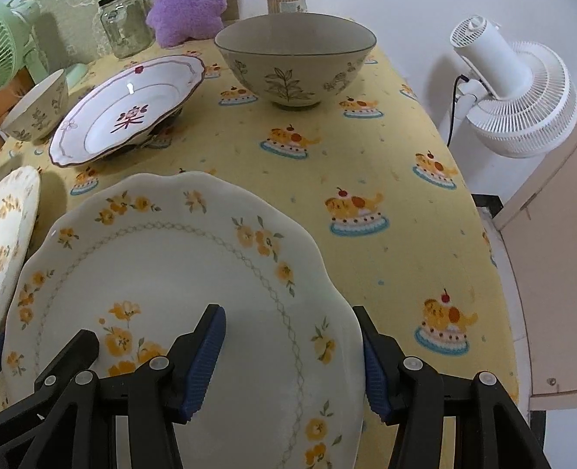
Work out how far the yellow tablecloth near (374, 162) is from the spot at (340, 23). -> About 14.2cm apart.
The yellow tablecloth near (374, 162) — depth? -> Its depth is about 18.4cm.
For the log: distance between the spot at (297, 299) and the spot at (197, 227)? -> That's roughly 6.6cm.
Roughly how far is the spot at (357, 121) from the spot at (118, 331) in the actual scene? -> Around 23.3cm.
